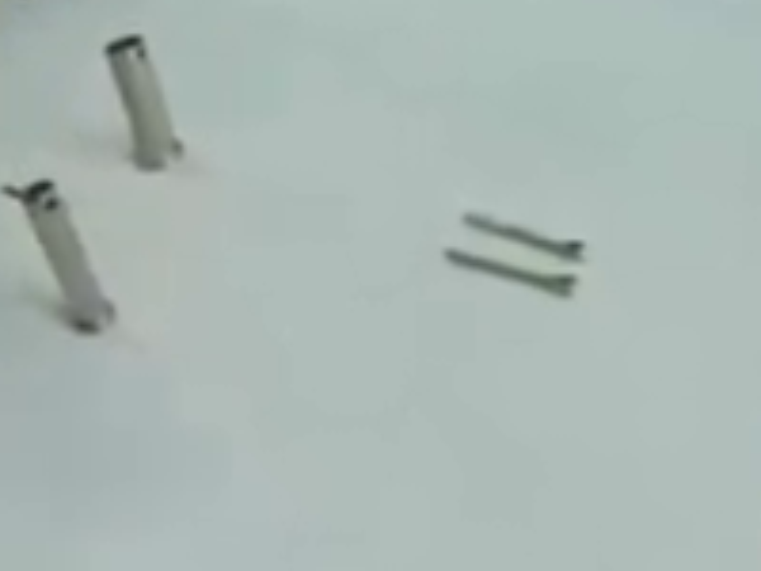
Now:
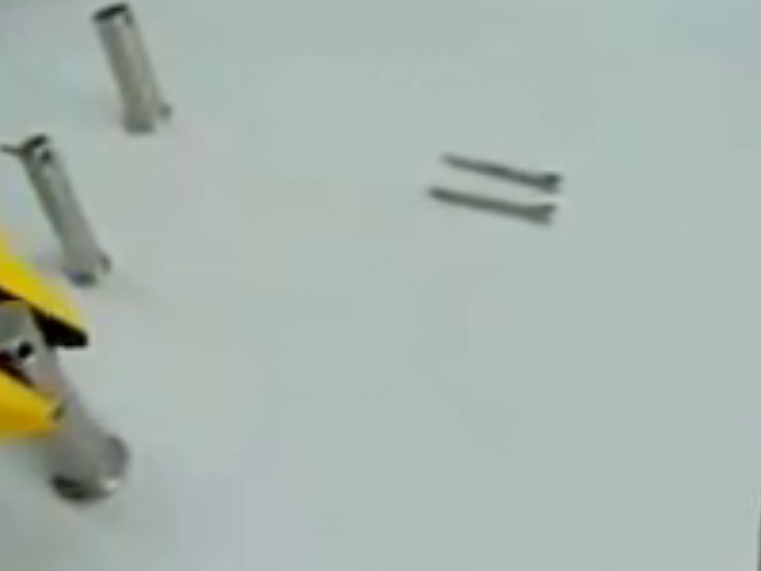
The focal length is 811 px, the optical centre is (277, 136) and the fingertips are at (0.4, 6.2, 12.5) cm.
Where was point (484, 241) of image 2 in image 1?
[501, 303]
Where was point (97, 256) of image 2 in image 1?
[101, 305]
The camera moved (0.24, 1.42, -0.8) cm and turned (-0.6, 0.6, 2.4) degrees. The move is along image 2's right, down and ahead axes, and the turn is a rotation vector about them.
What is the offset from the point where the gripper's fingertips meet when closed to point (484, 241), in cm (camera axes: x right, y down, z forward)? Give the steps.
Same point in image 1: (501, 303)
Lens distortion: too large to triangulate
Depth by eye ≈ 27.8 cm
Right of the camera ≈ 7.3 cm
Down from the camera ≈ 3.7 cm
Offset = (right, down, depth) - fingertips = (7.3, 3.7, 27.8) - (0.4, 6.2, 12.5) = (6.9, -2.5, 15.3) cm
If I closed now, would that point be between the fingertips? no
